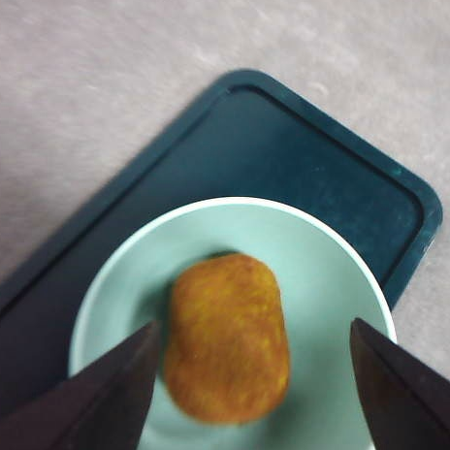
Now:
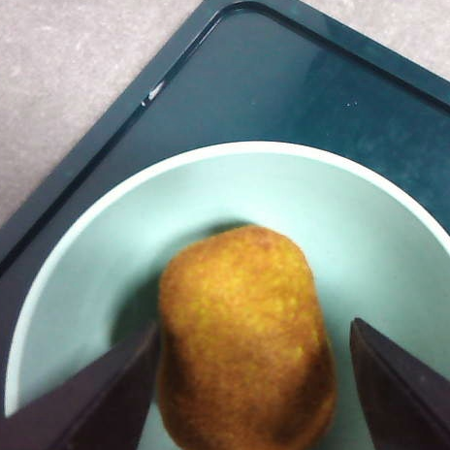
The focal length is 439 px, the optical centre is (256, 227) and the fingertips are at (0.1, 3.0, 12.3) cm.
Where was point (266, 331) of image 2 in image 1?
[245, 326]
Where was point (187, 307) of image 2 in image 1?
[192, 307]
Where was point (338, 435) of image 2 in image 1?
[290, 403]
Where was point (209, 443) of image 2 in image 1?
[200, 401]
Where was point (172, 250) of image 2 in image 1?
[182, 267]
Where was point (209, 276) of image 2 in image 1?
[209, 287]
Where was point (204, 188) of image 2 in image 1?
[209, 226]
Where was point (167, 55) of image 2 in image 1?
[183, 119]
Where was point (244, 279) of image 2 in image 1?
[233, 291]
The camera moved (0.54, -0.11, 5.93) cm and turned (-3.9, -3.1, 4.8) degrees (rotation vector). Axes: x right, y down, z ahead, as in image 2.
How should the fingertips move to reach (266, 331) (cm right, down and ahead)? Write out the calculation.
Same point in image 1: (245, 326)
Lens distortion: small
Without the rotation = (245, 326) rotated by (3.9, 3.1, -4.8) degrees = (276, 295)
Parallax in y = 295 - 331 = -36 px
Pixels from centre = 295 - 227 = 68 px
Depth = (focal length * move down - pixels from centre * move ahead) / parallax = (439 * (-0.11) - 68 * 5.93) / (-36) = (-48.29 - 403.24) / (-36) = -451.53 / (-36) = 12.5 cm
Right of the camera = (x - centre x) * depth / focal length = (266 - 256) * 12.5 / 439 = 0.3 cm
Down from the camera = (y - centre y) * depth / focal length = (331 - 227) * 12.5 / 439 = 3.0 cm
From the fingertips = (right, down, depth) - fingertips = (0.3, 3.0, 12.5) - (0.1, 3.0, 12.3) = (0.2, 0.0, 0.2) cm
Between the fingers? yes
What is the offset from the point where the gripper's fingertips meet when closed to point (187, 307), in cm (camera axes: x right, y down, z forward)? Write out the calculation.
Same point in image 1: (192, 307)
Lens distortion: small
Without the rotation = (192, 307) rotated by (3.9, 3.1, -4.8) degrees = (222, 280)
Parallax in x = 222 - 187 = 35 px
Pixels from centre = 222 - 256 = -34 px
Depth = (focal length * move right - pixels from centre * move ahead) / parallax = (439 * 0.54 - (-34) * 5.93) / 35 = (237.06 - (-201.62)) / 35 = 438.68 / 35 = 12.5 cm
Right of the camera = (x - centre x) * depth / focal length = (187 - 256) * 12.5 / 439 = -2.0 cm
Down from the camera = (y - centre y) * depth / focal length = (307 - 227) * 12.5 / 439 = 2.3 cm
From the fingertips = (right, down, depth) - fingertips = (-2.0, 2.3, 12.5) - (0.1, 3.0, 12.3) = (-2.1, -0.7, 0.2) cm
Between the fingers? maybe
